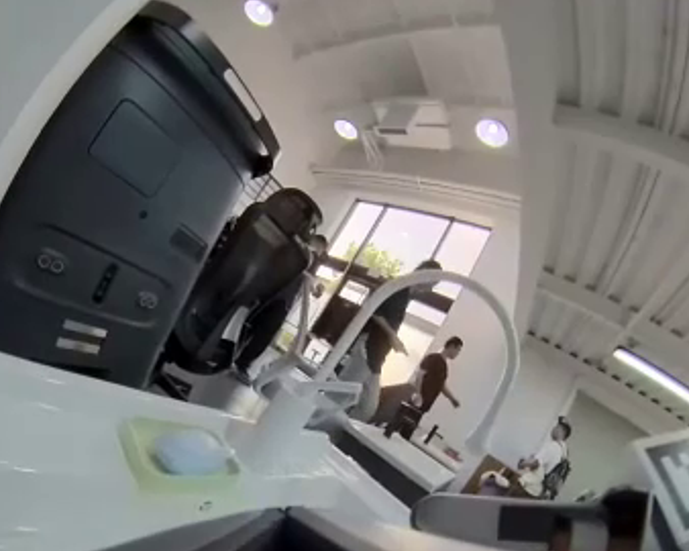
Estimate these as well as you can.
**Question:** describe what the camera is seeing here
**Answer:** A tilted wide-angle view over a white sink with a curved faucet and a bar of soap in a dish, with a black office chair, a large dark panel and several people in a bright, high-ceilinged room behind.

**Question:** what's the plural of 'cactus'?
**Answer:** cacti or cactuses

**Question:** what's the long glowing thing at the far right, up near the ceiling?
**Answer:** a strip light

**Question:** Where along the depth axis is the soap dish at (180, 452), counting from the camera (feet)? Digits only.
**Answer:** 0.8

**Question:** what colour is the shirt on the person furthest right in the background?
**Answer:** Their shirt is white.

